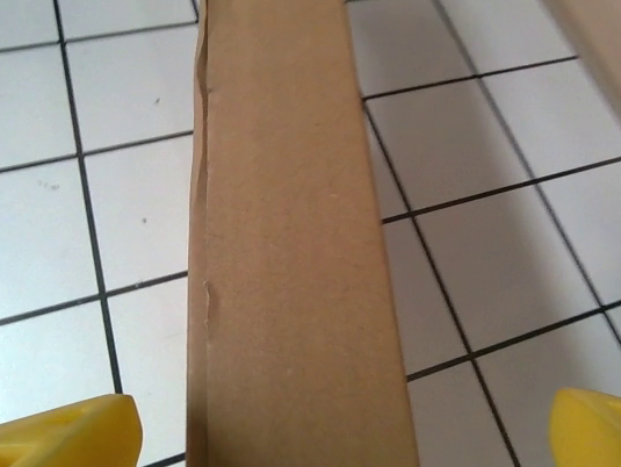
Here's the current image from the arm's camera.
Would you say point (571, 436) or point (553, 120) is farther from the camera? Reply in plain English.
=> That's point (553, 120).
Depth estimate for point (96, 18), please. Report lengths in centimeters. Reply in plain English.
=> It's roughly 35.7 centimeters from the lens.
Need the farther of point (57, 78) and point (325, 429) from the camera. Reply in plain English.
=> Point (57, 78).
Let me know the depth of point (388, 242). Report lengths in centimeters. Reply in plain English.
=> About 30.1 centimeters.
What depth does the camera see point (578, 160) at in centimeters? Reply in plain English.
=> I'd say 33.8 centimeters.
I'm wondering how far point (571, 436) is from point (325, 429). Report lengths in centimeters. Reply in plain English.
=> Roughly 4.7 centimeters.
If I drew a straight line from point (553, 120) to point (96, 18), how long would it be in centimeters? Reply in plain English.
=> ~36.0 centimeters
